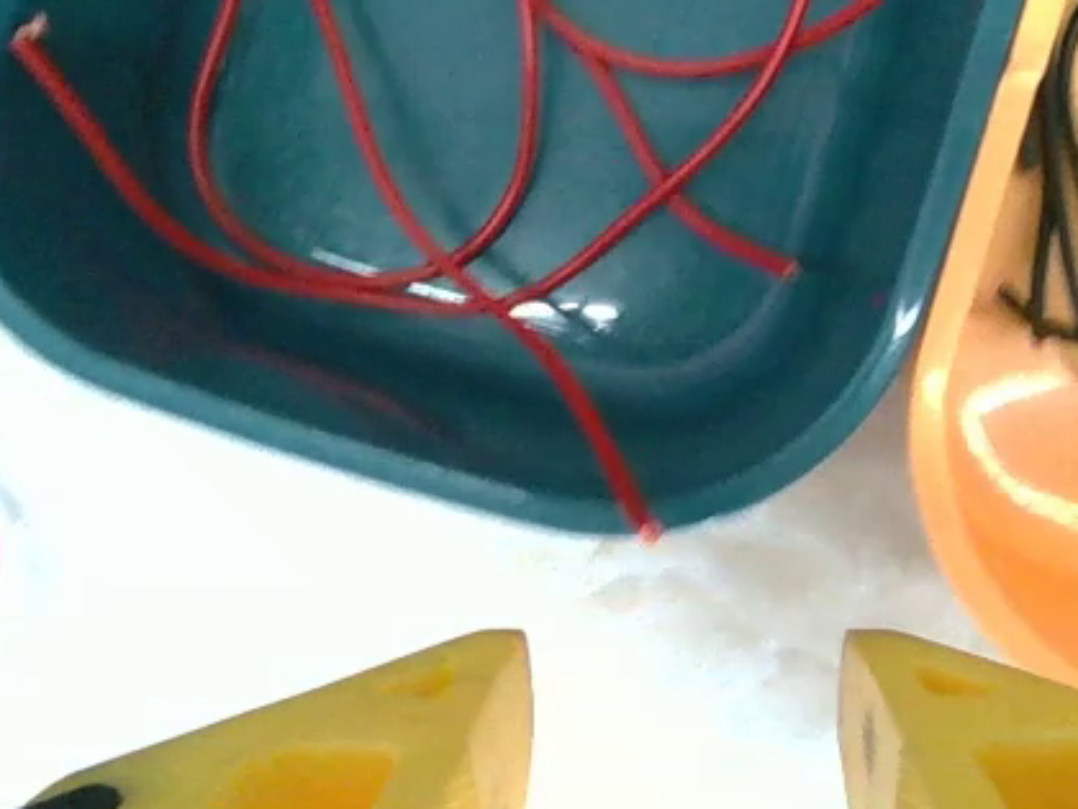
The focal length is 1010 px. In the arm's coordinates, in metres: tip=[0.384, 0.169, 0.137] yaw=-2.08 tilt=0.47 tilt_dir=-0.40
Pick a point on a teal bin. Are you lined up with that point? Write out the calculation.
Teal bin: at (91, 250)
Going straight down, the gripper lands at: (705, 538)
Gap right in the picture ≈ -0.111 m
Gap up in the picture ≈ 0.046 m
Picture right, in the arm's axes = (cos(yaw), sin(yaw)) = (cos(-2.08), sin(-2.08)) = (-0.487, -0.873)
Picture up, in the arm's axes = (-sin(yaw), cos(yaw)) = (0.873, -0.487)
Move = gap right × picture right + gap up × picture up = -0.111 × (-0.487, -0.873) + 0.046 × (0.873, -0.487) = (0.094, 0.075) m
Goal = tip + move = (0.384, 0.169) + (0.094, 0.075) = (0.478, 0.244) m
Length of the move = √(0.094² + 0.075²) = 0.120 m
Lined up (within 0.02 m)? 0.120 ≥ 0.02, so no
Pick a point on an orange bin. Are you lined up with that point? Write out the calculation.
Orange bin: at (1015, 520)
Going straight down, the gripper lands at: (705, 538)
Gap right in the picture ≈ 0.063 m
Gap up in the picture ≈ -0.010 m
Picture right, in the arm's axes = (cos(yaw), sin(yaw)) = (cos(-2.08), sin(-2.08)) = (-0.487, -0.873)
Picture up, in the arm's axes = (-sin(yaw), cos(yaw)) = (0.873, -0.487)
Move = gap right × picture right + gap up × picture up = 0.063 × (-0.487, -0.873) + (-0.010) × (0.873, -0.487) = (-0.039, -0.050) m
Goal = tip + move = (0.384, 0.169) + (-0.039, -0.050) = (0.345, 0.119) m
Length of the move = √((-0.039)² + (-0.050)²) = 0.063 m
Lined up (within 0.02 m)? 0.063 ≥ 0.02, so no
